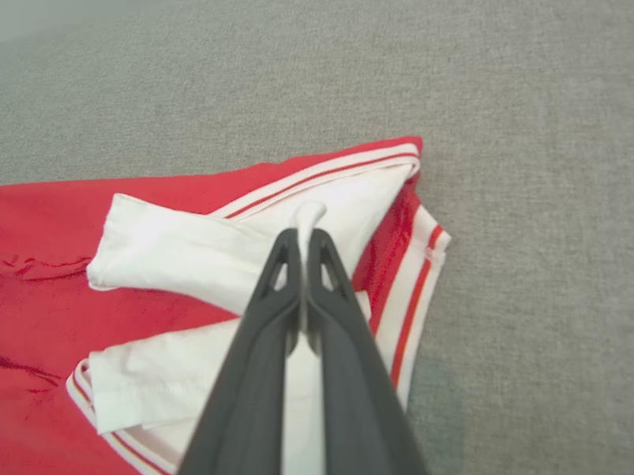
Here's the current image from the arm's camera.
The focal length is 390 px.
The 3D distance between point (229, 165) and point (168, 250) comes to 79mm.
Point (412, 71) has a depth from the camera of 206mm.
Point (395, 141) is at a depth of 168mm.
